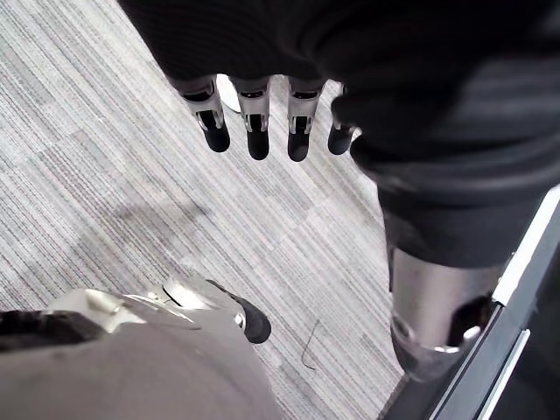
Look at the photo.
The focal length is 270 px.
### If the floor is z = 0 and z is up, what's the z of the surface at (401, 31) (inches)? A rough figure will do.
23 in

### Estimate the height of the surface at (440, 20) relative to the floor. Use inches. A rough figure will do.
23 in

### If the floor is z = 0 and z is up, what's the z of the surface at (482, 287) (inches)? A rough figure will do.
22 in

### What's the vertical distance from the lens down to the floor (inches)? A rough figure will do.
24 in

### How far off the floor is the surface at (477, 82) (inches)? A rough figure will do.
23 in

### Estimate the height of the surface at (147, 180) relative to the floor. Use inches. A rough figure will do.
0 in

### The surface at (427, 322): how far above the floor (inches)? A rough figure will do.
21 in

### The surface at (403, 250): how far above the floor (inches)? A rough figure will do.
21 in

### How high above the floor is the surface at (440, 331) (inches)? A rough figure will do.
21 in

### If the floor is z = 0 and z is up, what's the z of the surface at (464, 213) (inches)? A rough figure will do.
22 in

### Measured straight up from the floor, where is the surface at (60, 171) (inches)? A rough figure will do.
0 in

